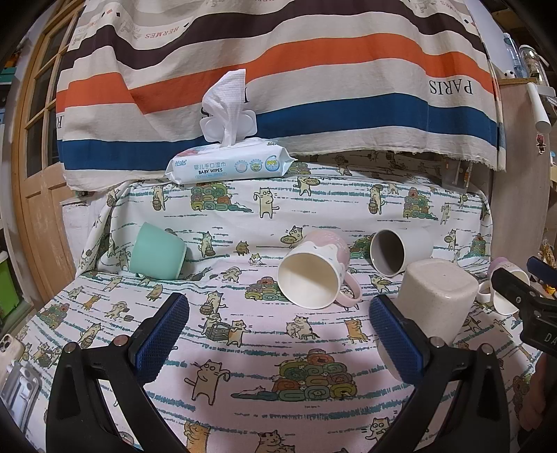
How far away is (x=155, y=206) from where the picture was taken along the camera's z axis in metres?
0.347

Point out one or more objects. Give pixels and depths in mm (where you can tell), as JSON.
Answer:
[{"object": "grey mug", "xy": [400, 251]}, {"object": "lilac-topped white cup", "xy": [503, 305]}, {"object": "beige speckled cup", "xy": [439, 300], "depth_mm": 116}, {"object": "pink-and-white mug", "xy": [315, 270]}, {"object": "phone", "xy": [9, 352]}, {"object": "mint cup", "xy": [158, 252], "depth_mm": 308}]

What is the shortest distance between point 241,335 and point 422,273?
0.636ft

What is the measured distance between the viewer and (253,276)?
0.338 meters

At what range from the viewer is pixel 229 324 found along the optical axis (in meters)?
0.234

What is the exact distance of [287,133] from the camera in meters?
0.395

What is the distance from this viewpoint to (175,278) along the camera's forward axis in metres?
0.328

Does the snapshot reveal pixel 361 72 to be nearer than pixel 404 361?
No

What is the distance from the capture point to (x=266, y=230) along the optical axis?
36.0cm

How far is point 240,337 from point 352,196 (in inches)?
11.16

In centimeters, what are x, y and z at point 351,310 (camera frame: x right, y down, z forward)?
(9.7, 10.2, 25.6)

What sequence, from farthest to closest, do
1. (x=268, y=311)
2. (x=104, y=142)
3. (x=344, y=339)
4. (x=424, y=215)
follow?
(x=424, y=215)
(x=104, y=142)
(x=268, y=311)
(x=344, y=339)

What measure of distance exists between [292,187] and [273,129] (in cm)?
14.1

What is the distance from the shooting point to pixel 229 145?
0.348m

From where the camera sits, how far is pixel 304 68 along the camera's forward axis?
1.040ft

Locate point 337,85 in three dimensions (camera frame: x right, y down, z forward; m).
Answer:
(0.113, -0.279, 0.326)

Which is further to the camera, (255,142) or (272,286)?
(255,142)

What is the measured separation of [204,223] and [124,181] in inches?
7.43
